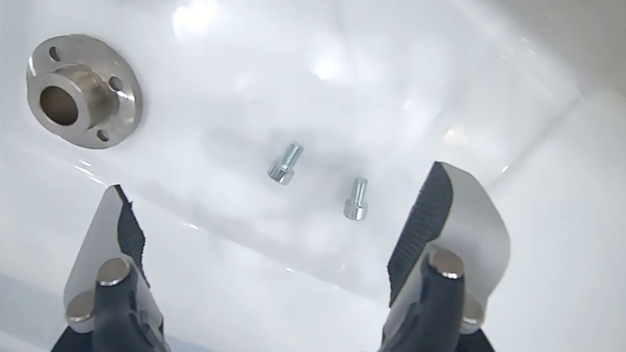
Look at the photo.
Gust hitting the flanged bushing on its centre-facing side: would it move right or left in the photo?
A: right B: left
=> B: left
Which half of the frame is the worse place to drop a tool that must not touch the flanged bushing, right or left?
A: left B: right
=> A: left
